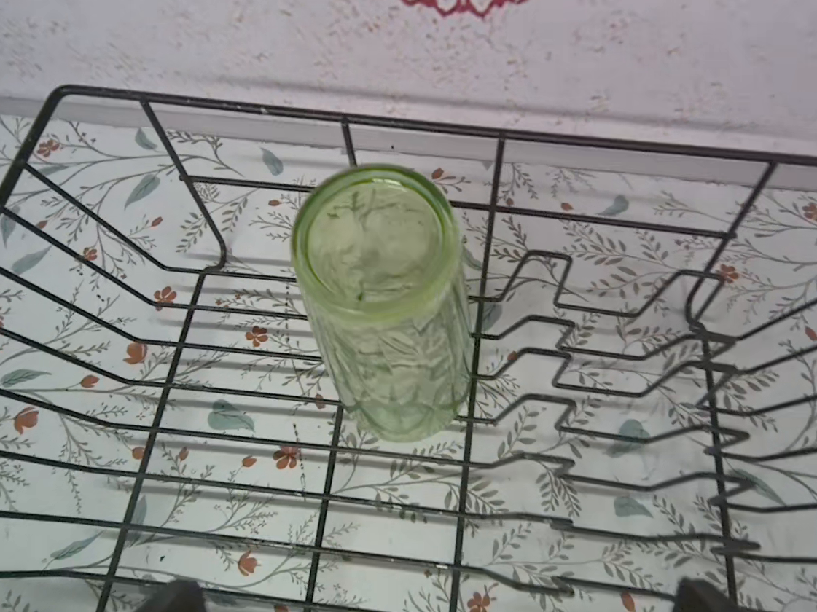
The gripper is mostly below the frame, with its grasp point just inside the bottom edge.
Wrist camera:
The lateral move that lines the hand up with the pale green tumbler at [376, 234] is 21 mm to the left.
The dish rack at [439, 586] is located 207 mm from the end effector's fingertips.
The camera sees the pale green tumbler at [376, 234] at a depth of 172 mm.
From the wrist cam's viewpoint, getting the tool on the pale green tumbler at [376, 234] means going up.
